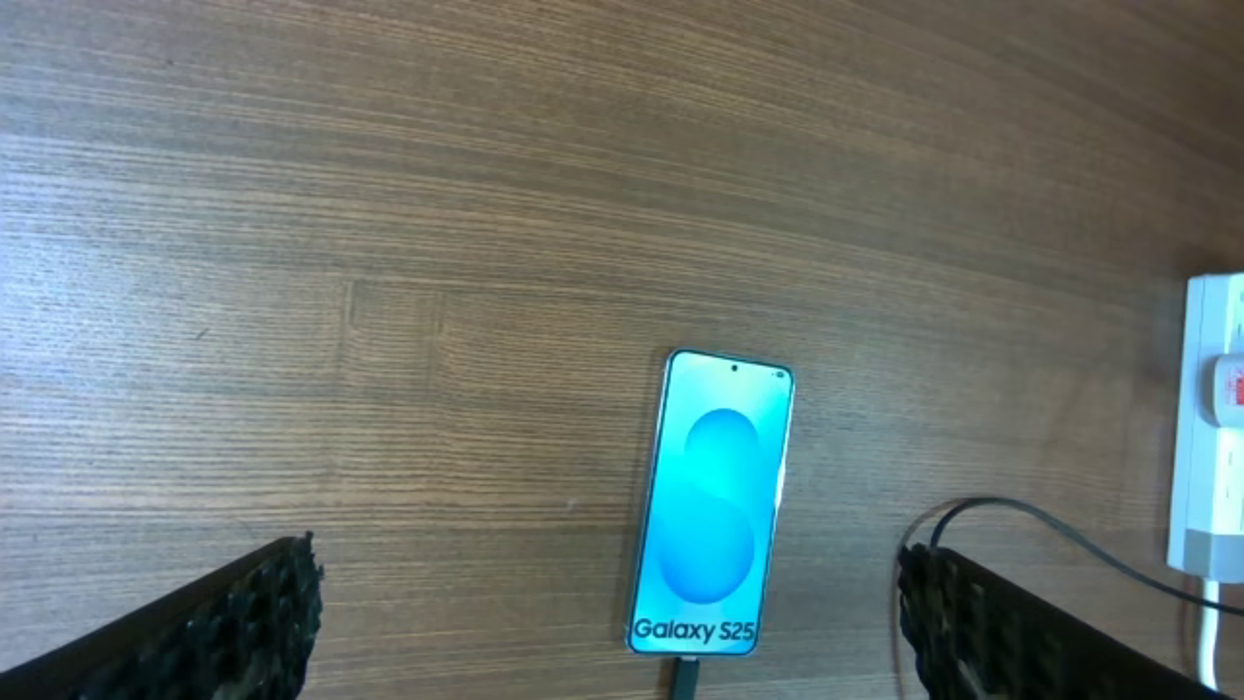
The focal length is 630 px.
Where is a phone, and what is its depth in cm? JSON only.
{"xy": [727, 397], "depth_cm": 30.9}
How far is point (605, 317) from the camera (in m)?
0.299
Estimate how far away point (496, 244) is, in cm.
28.3
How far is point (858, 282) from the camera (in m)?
0.346
